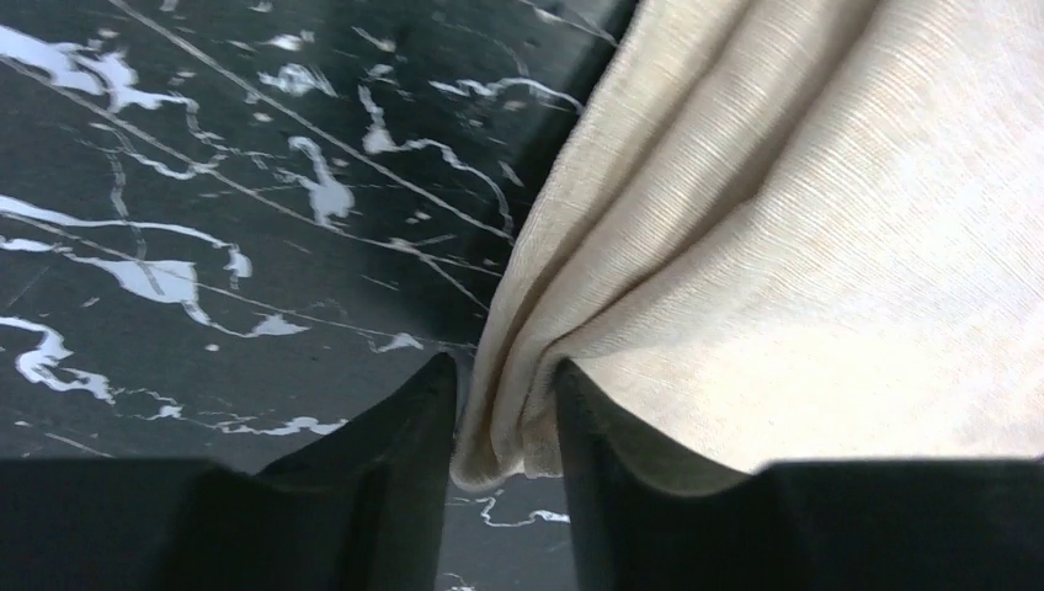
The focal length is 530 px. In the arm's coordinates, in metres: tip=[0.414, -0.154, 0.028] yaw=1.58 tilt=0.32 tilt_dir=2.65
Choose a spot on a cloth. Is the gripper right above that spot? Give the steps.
Cloth: at (777, 265)
Going straight down, the gripper lands at: (503, 363)
Offset right in the image ≈ 0.060 m
Offset up in the image ≈ 0.037 m
Image right, in the arm's axes = (cos(yaw), sin(yaw)) = (cos(1.58), sin(1.58)) = (-0.009, 1.000)
Image up, in the arm's axes = (-sin(yaw), cos(yaw)) = (-1.000, -0.009)
Move = offset right × image right + offset up × image up = 0.060 × (-0.009, 1.000) + 0.037 × (-1.000, -0.009) = (-0.038, 0.060) m
Goal = tip + move = (0.414, -0.154) + (-0.038, 0.060) = (0.376, -0.094) m
Distance to move = √((-0.038)² + 0.060²) = 0.071 m
Lined up (within 0.02 m)? 0.071 ≥ 0.02, so no
